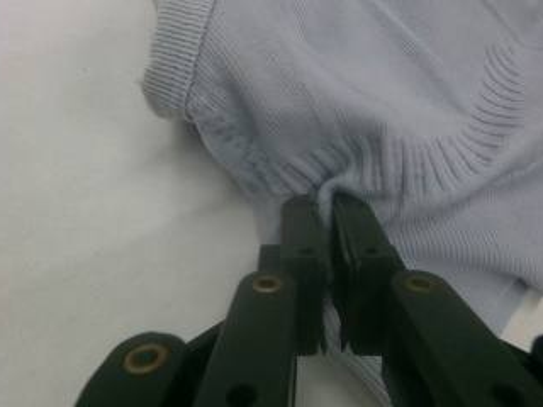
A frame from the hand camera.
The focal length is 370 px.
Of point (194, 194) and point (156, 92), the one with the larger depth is point (194, 194).
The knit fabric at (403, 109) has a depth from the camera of 106 mm.
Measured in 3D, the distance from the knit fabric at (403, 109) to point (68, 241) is 102 mm.
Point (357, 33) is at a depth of 112 mm.
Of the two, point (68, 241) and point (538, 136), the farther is point (538, 136).
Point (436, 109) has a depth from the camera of 118 mm.
